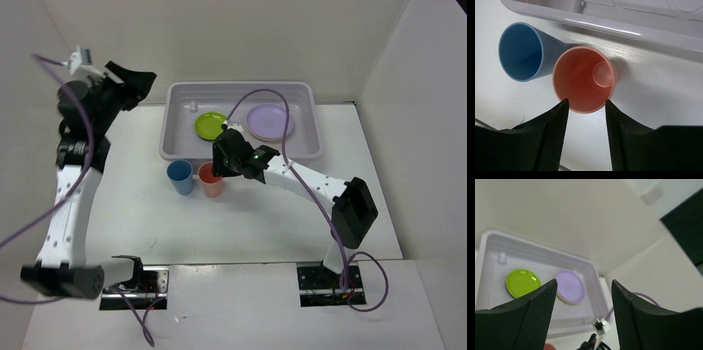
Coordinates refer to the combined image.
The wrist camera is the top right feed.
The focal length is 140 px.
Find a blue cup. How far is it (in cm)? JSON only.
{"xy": [520, 49], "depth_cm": 24.3}
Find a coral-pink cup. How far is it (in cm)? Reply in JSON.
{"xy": [582, 80], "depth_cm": 25.4}
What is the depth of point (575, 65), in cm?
22.5
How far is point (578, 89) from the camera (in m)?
0.234
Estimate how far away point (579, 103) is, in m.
0.206
